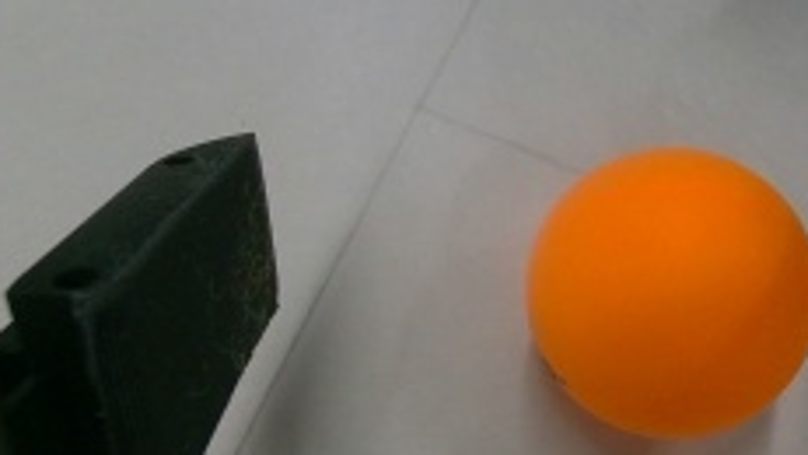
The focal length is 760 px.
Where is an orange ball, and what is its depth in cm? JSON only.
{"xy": [669, 264], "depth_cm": 9.0}
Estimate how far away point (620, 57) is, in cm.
15.2
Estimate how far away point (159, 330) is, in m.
0.068
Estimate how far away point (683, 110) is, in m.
0.149
